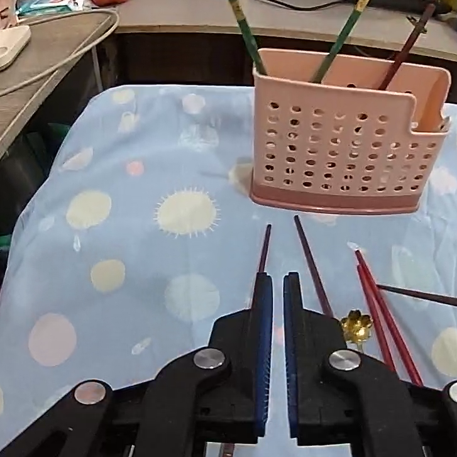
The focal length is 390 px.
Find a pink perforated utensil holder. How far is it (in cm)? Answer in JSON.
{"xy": [341, 144], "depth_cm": 34.5}
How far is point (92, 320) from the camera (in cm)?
28.7
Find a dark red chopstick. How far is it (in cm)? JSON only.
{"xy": [365, 272], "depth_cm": 34.7}
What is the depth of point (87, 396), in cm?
6.1
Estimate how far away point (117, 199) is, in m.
0.390
